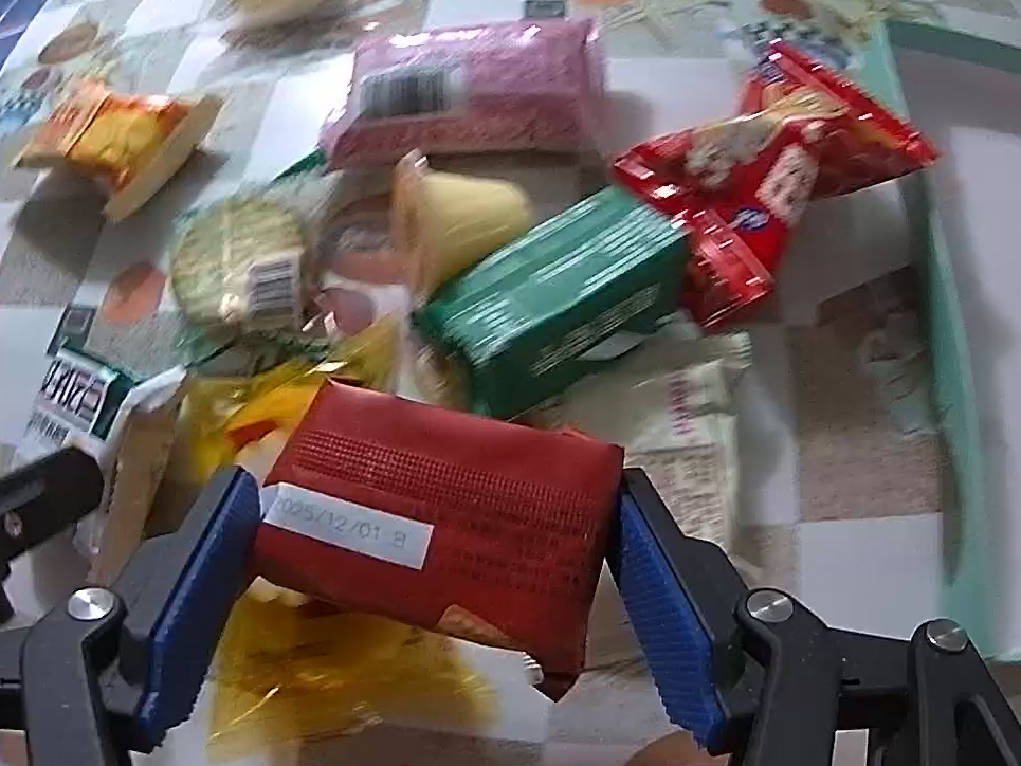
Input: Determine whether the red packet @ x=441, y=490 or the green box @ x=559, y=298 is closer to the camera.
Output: red packet
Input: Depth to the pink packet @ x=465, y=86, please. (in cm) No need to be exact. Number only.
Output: 21
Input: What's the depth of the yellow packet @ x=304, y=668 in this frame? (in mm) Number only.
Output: 135
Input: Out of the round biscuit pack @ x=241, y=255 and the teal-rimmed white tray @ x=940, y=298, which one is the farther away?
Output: round biscuit pack
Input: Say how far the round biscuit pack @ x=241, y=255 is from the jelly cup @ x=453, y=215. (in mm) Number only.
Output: 74
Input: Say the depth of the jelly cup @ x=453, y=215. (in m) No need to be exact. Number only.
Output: 0.18
